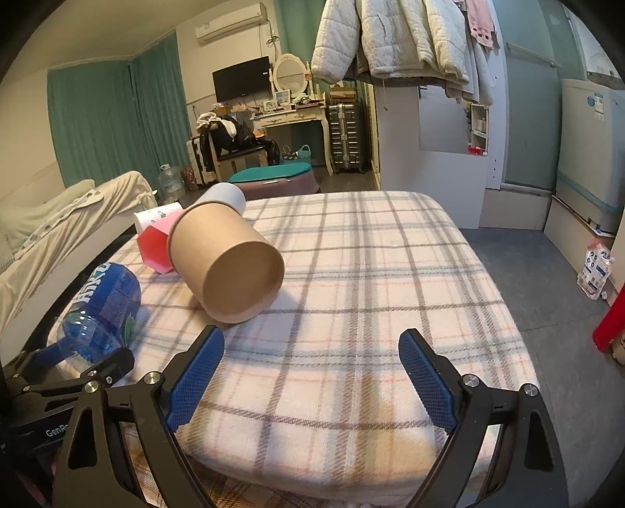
What's the camera's distance to point x=147, y=236 (cm)? Roughly 24.7 centimeters
What's the straight distance from point x=204, y=79 over to the brown cup at x=231, y=262 (cm)? Roughly 328.6 centimeters
Say whether the brown cup at x=231, y=262 is located less than 20 centimeters from the camera that shot this. Yes
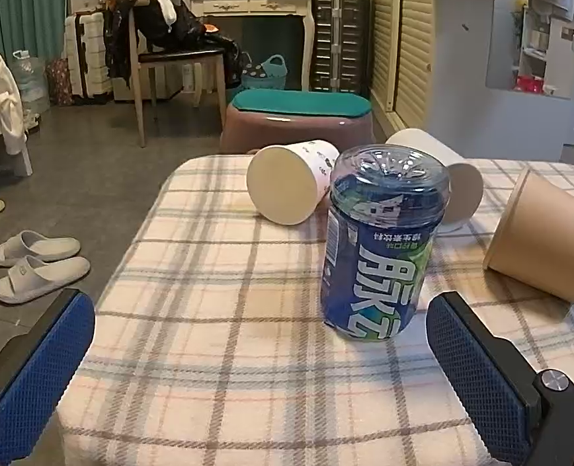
What's the camera's distance to the plaid cloth at x=222, y=361 (cm)? Roughly 23.7 centimeters
What's the straight distance from point x=276, y=400 over to the printed paper cup at x=291, y=182 (cm)? Roughly 19.0 centimeters
Say whether point x=55, y=330 is located less than 20 centimeters from the camera that shot this. Yes
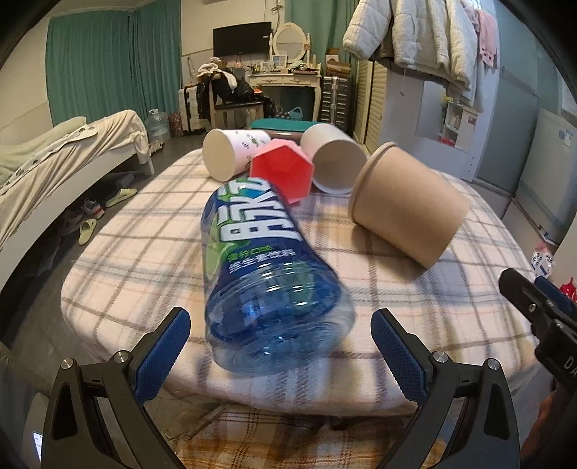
What's the camera's distance to the brown paper cup at x=408, y=206 (cm)? Roughly 14.2 centimeters
What's the straight distance from the grey cup at x=334, y=159 over to the brown paper cup at x=408, y=206 (cm)? Roughly 11.6 centimeters
Say whether the white patterned cup at x=231, y=153 is located less than 56 centimeters from the camera that shot this. Yes
